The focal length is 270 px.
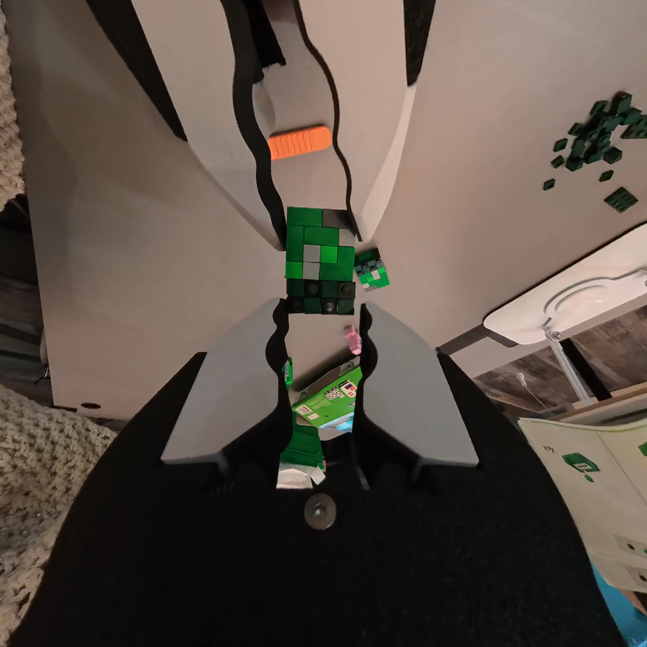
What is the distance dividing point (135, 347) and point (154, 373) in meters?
0.092

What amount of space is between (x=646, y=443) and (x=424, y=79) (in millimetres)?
395

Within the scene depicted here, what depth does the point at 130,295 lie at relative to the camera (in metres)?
0.344

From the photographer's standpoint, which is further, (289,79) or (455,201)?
(455,201)

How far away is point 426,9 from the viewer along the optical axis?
69 millimetres

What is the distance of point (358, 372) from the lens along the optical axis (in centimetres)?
46.2

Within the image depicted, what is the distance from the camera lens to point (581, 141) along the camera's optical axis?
231mm

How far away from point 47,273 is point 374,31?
1.320 feet

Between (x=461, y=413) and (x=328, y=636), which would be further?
(x=461, y=413)

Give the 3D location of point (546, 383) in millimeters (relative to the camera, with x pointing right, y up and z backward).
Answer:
(2051, -556, -2493)

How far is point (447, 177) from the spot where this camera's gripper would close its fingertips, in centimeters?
20.2

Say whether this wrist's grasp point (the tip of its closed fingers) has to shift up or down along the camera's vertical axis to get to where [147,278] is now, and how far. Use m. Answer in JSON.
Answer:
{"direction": "up", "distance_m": 0.044}

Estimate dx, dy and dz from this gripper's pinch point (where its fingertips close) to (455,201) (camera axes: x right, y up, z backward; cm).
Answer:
(13.2, 11.3, -12.9)

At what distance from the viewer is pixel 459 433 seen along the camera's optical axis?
0.221 ft

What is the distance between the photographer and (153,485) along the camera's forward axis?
5.6 cm

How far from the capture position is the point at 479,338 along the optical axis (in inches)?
19.09

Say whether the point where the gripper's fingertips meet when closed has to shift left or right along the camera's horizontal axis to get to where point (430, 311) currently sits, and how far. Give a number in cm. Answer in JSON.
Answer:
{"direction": "right", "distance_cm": 16.3}

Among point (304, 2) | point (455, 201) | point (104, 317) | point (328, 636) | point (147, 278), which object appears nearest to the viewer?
point (328, 636)

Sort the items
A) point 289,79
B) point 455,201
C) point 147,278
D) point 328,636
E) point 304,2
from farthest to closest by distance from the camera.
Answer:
point 147,278, point 455,201, point 289,79, point 304,2, point 328,636

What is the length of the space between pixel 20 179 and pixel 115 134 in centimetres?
9.4

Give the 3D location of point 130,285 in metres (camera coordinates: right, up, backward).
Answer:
(-0.235, 0.046, -0.330)

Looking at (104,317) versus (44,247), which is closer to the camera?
(44,247)

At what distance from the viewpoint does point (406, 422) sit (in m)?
0.070

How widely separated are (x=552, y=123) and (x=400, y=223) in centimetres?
13.8

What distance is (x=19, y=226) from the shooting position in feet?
1.066

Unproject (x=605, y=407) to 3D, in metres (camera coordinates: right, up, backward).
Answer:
(0.344, -0.103, -0.331)

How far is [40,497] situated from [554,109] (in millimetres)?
457
